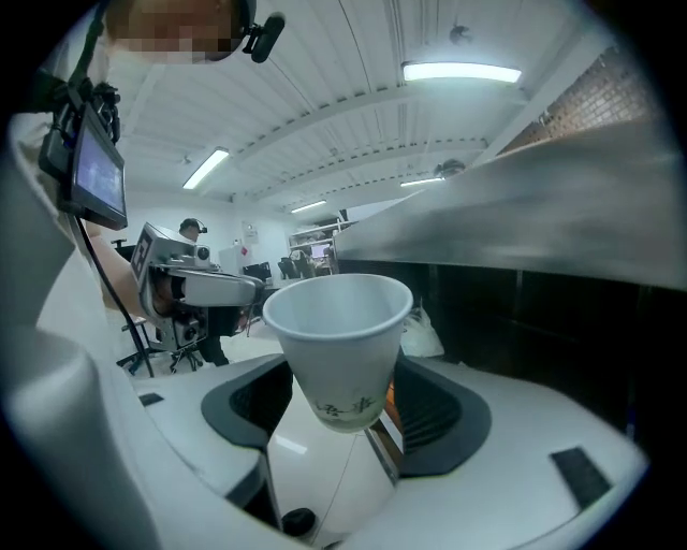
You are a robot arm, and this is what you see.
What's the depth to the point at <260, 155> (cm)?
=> 194.8
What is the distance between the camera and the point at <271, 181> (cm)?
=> 301.0
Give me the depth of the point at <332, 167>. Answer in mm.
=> 2813
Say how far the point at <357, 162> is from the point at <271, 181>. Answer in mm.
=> 1848
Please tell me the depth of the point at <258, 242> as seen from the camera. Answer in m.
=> 3.692
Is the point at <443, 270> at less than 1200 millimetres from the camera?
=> yep
